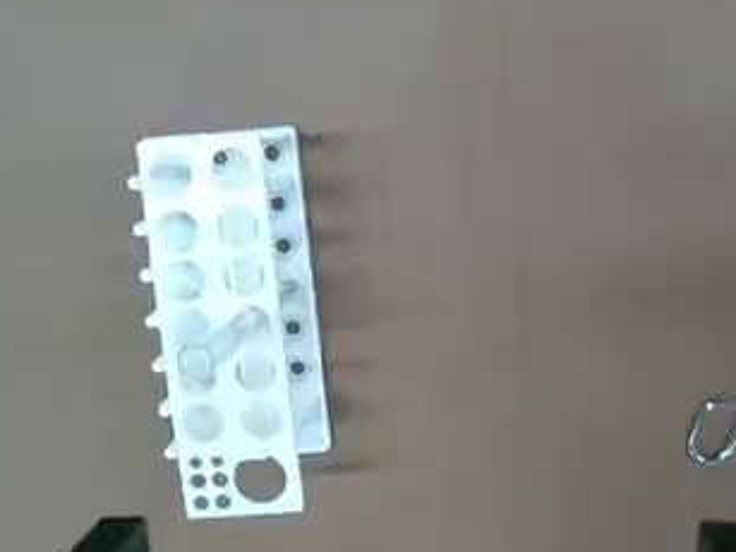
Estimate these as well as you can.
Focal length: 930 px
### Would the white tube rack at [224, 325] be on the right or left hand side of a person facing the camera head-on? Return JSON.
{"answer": "right"}

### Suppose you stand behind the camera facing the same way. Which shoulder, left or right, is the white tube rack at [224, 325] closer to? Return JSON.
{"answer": "left"}

